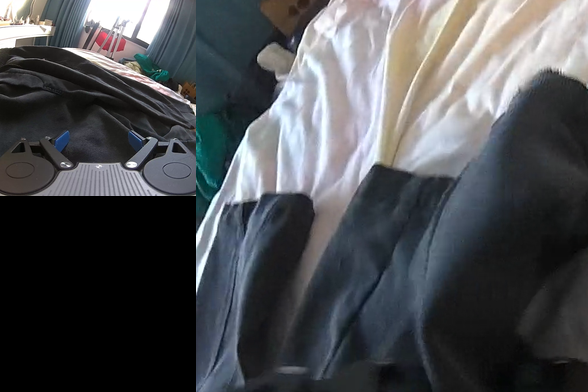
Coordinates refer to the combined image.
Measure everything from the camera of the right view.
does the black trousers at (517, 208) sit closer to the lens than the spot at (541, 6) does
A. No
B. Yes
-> B.
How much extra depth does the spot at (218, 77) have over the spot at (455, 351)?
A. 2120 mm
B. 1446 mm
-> B.
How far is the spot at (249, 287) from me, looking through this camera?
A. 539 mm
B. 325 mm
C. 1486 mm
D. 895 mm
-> B.
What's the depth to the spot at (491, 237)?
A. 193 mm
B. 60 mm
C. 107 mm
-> C.
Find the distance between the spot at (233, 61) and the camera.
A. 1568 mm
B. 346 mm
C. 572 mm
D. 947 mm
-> A.
